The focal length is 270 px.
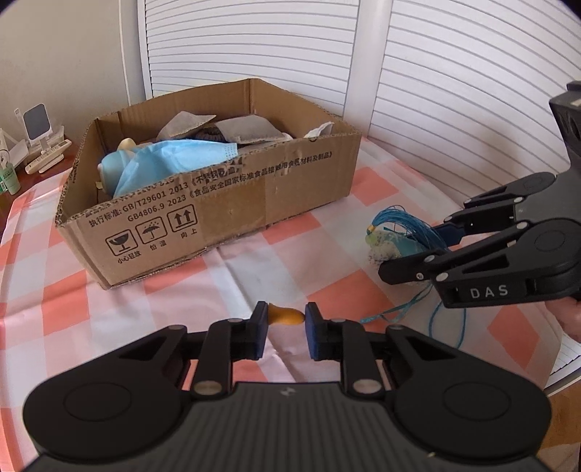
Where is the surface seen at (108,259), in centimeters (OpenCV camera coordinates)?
(-12.9, 1.2, 16.5)

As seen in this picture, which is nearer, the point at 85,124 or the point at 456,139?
the point at 456,139

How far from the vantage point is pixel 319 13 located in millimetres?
348

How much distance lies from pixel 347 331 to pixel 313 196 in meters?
0.17

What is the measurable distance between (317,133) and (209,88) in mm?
217

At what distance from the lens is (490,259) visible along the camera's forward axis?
104mm

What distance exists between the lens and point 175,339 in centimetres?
8.3

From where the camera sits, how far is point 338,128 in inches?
9.41

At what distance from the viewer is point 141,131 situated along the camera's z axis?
32.2cm

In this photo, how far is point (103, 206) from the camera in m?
0.14

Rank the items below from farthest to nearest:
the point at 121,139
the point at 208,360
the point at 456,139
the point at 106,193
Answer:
the point at 456,139 → the point at 121,139 → the point at 106,193 → the point at 208,360

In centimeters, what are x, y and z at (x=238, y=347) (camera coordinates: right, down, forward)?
(-1.8, 3.9, 9.4)

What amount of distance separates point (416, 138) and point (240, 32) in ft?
1.42

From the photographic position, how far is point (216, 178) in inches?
6.86

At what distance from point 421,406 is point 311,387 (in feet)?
0.09

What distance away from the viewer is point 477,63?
0.786ft

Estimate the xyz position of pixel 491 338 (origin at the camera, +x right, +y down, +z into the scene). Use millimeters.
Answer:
(169, 79, 166)

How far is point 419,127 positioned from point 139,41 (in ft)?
2.89

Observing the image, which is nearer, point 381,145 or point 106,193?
point 106,193

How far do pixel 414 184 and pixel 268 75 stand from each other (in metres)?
0.39

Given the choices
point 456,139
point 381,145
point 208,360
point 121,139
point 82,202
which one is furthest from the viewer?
point 381,145

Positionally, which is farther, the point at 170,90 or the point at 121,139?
the point at 170,90

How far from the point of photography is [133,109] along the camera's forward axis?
0.30 m
